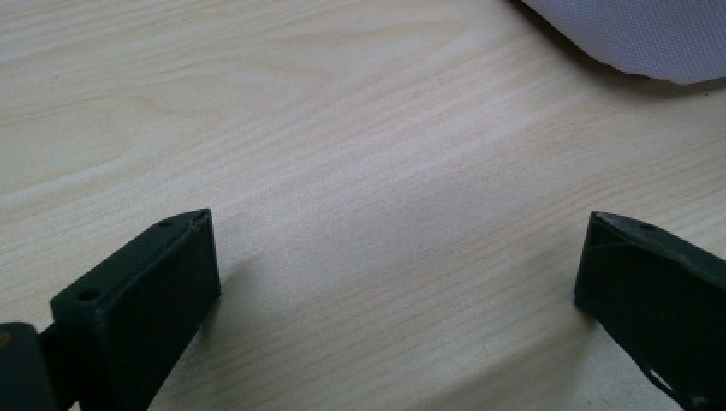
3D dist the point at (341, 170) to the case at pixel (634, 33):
0.11 metres.
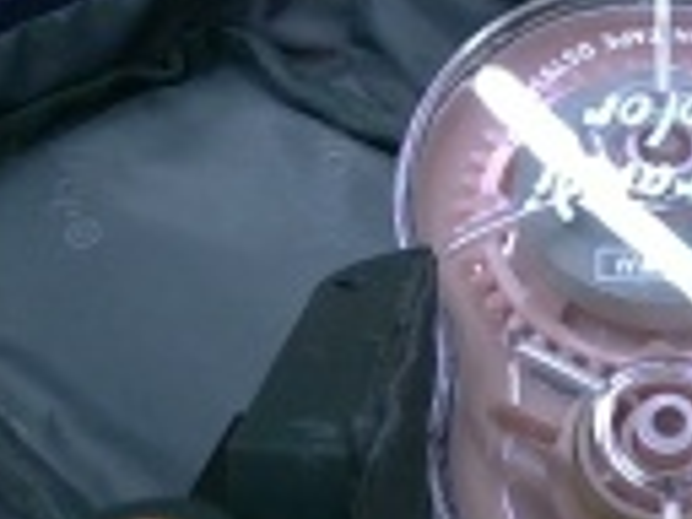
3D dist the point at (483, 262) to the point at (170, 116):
0.16 metres.
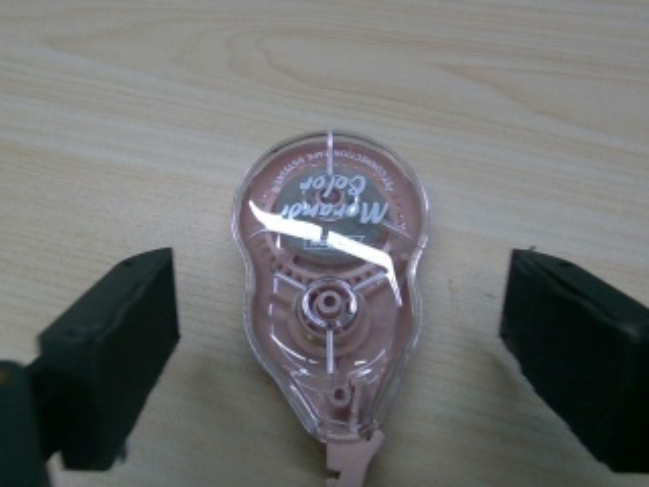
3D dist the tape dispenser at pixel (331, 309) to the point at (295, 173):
0.04 metres.
